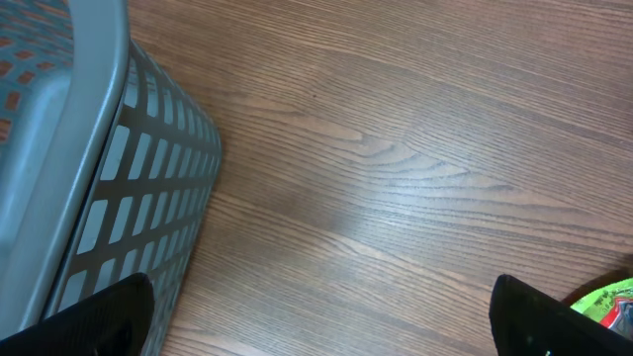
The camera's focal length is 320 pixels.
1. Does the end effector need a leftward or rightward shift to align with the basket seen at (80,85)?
Left!
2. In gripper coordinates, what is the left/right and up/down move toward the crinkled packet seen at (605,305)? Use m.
It's 0.33 m right and 0.21 m down in the gripper's frame.
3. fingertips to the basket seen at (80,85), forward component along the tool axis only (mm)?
Something like 64 mm.
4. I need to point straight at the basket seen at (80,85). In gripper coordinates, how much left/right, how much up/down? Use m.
To line the gripper up with the basket seen at (80,85) in its own frame, it should move 0.10 m left and 0.05 m up.
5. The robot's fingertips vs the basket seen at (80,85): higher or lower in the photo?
In the photo, the robot's fingertips appear lower than the basket seen at (80,85).
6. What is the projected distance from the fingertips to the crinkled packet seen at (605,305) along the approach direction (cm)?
Around 19 cm forward.
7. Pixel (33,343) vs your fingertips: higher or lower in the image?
In the image, pixel (33,343) appears lower than the fingertips.
